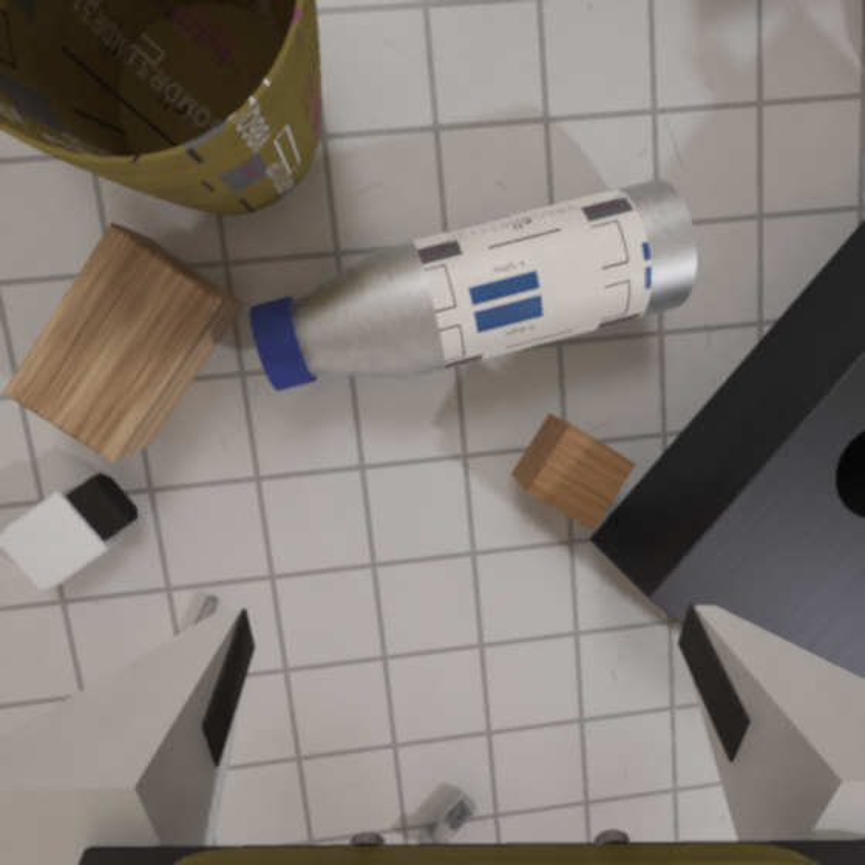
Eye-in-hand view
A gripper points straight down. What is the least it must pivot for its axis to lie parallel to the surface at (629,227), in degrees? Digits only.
70
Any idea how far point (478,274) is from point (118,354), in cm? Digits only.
11.7
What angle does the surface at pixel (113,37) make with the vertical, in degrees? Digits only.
6
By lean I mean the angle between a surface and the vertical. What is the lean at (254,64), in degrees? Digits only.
90
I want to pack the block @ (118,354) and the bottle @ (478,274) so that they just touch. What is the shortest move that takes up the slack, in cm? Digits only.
0.8
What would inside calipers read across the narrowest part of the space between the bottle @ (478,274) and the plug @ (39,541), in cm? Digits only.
7.6
